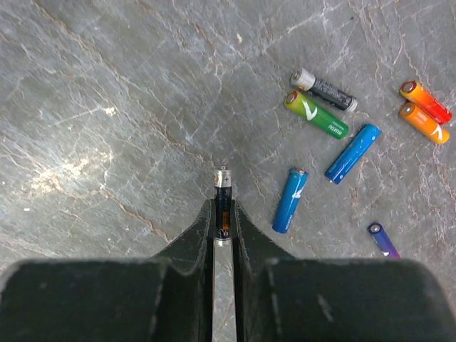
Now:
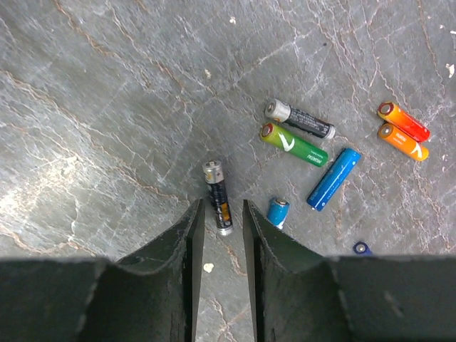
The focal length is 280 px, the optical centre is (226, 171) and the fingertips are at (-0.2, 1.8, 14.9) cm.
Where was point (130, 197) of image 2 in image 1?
[159, 152]
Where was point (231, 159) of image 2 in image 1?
[255, 125]
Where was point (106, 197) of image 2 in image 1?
[137, 149]
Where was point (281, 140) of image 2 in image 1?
[304, 107]
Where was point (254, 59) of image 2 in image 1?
[283, 28]
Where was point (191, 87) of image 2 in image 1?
[223, 50]
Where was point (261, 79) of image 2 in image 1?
[289, 48]
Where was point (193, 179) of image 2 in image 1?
[218, 141]
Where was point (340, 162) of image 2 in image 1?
[360, 137]
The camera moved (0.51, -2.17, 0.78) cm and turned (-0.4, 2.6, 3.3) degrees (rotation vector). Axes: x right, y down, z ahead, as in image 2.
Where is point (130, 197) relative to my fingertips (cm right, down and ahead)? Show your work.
Match in image 1: (159, 152)
Lens distortion: small
Corrected for the turn = (159, 152) rotated by (0.4, -2.6, -3.3) degrees = (144, 154)
Parallax in y = 154 - 197 = -43 px
Pixels from centre = 154 - 171 = -17 px
Depth = (focal length * move down - pixels from centre * move ahead) / parallax = (280 * (-2.17) - (-17) * 0.78) / (-43) = (-607.6 - (-13.26)) / (-43) = -594.34 / (-43) = 13.8 cm
Right of the camera = (x - centre x) * depth / focal length = (130 - 226) * 13.8 / 280 = -4.7 cm
Down from the camera = (y - centre y) * depth / focal length = (197 - 171) * 13.8 / 280 = 1.3 cm
Offset = (right, down, depth) - fingertips = (-4.7, 1.3, 13.8) - (-0.2, 1.8, 14.9) = (-4.5, -0.5, -1.1) cm
If I closed now, would that point be between the fingertips? maybe
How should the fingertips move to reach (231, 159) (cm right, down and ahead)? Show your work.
Match in image 1: (255, 125)
Lens distortion: small
Corrected for the turn = (255, 125) rotated by (0.4, -2.6, -3.3) degrees = (240, 122)
Parallax in y = 122 - 159 = -37 px
Pixels from centre = 122 - 171 = -49 px
Depth = (focal length * move down - pixels from centre * move ahead) / parallax = (280 * (-2.17) - (-49) * 0.78) / (-37) = (-607.6 - (-38.22)) / (-37) = -569.38 / (-37) = 15.4 cm
Right of the camera = (x - centre x) * depth / focal length = (231 - 226) * 15.4 / 280 = 0.3 cm
Down from the camera = (y - centre y) * depth / focal length = (159 - 171) * 15.4 / 280 = -0.7 cm
Offset = (right, down, depth) - fingertips = (0.3, -0.7, 15.4) - (-0.2, 1.8, 14.9) = (0.5, -2.5, 0.5) cm
If I closed now, would that point be between the fingertips? no
